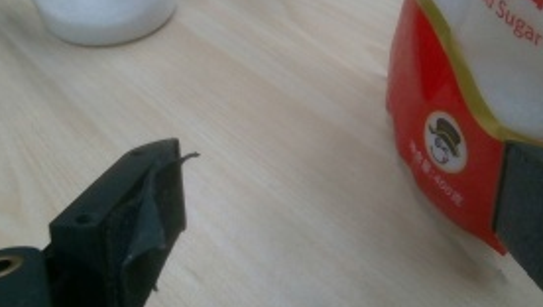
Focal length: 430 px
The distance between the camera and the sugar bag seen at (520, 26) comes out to 110 mm.
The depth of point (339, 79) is 231 mm.
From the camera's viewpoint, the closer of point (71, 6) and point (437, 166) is point (437, 166).
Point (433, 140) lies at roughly 155 mm from the camera.
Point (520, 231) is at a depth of 89 mm.
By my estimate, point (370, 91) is 224 mm from the camera.
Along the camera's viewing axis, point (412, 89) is 165 mm out.
